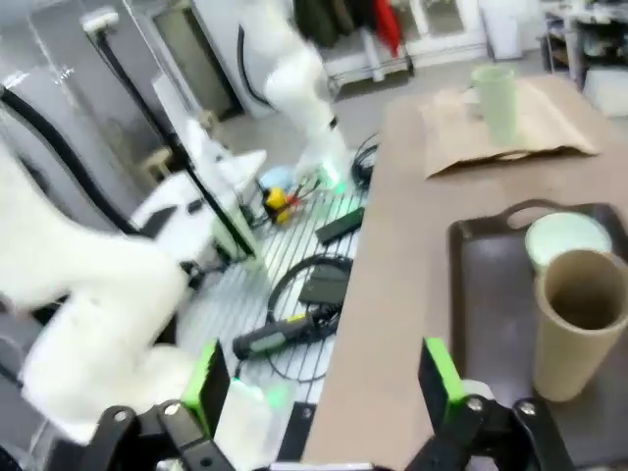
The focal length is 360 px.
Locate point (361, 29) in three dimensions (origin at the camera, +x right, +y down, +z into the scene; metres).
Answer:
(0.485, -2.409, 3.488)

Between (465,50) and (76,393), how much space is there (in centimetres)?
446.3

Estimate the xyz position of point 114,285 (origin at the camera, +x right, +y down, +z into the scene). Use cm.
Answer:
(-22.7, 4.6, 35.0)

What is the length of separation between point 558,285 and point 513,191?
344 millimetres

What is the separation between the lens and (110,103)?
276.7 centimetres

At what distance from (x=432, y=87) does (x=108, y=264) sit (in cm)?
355.5

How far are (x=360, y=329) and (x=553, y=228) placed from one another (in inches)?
11.99

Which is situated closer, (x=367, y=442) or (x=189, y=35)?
(x=367, y=442)

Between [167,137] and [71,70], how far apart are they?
2.917m

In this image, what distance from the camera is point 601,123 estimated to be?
0.605 meters

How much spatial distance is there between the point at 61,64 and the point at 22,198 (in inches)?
124.14

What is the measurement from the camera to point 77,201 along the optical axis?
2373 millimetres

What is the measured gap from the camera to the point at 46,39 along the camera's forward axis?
2.067 meters

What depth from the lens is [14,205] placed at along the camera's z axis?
0.952 feet

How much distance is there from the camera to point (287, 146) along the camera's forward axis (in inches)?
132.42

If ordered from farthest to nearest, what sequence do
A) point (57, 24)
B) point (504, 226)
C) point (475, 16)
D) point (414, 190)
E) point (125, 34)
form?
point (475, 16), point (125, 34), point (57, 24), point (414, 190), point (504, 226)

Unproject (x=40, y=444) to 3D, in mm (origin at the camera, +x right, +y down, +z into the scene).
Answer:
(-1797, 1294, 1512)

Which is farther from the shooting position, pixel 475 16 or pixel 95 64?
pixel 475 16

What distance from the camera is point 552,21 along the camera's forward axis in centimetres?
225.6

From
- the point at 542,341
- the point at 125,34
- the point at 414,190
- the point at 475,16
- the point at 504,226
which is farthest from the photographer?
the point at 475,16

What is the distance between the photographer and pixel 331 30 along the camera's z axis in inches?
134.96

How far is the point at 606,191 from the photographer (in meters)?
0.471

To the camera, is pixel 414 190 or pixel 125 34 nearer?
pixel 414 190
